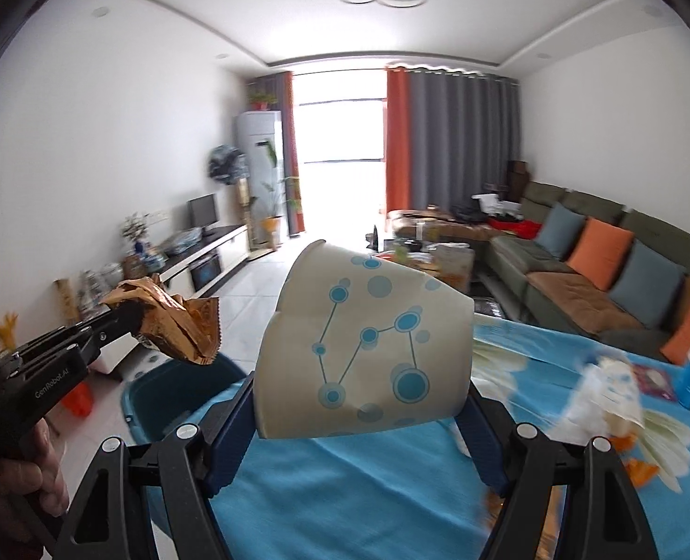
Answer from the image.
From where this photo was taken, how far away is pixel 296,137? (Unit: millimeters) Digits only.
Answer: 3436
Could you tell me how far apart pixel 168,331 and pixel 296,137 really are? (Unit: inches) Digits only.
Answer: 150.3
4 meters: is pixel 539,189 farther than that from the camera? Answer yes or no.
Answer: No.
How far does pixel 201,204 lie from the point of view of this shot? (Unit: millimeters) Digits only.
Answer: 2504
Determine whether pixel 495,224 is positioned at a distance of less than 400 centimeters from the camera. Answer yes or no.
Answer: Yes.
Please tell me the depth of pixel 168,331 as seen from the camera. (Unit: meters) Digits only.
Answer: 0.179
